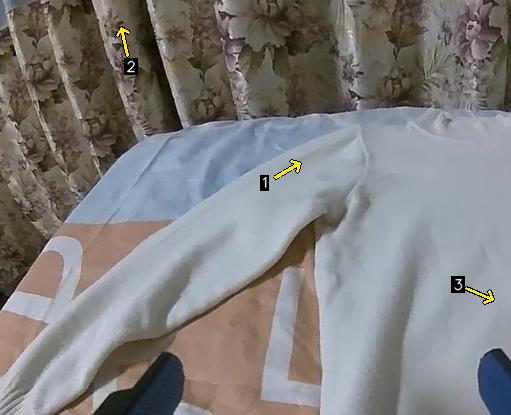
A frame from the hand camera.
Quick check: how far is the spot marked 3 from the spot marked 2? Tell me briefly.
The distance is about 759 mm.

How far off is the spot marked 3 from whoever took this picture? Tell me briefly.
About 190 mm from the camera.

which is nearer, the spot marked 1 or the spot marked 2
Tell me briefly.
Going with the spot marked 1.

